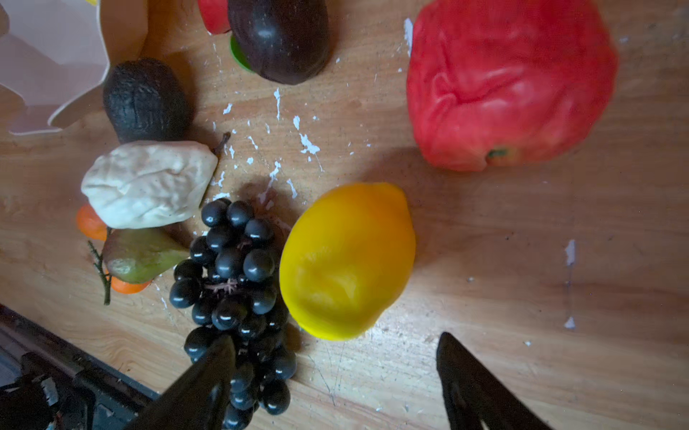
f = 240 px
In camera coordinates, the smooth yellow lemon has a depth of 10.8 cm.
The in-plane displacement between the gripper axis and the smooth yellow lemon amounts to 0.4 cm to the right and 2.1 cm up.
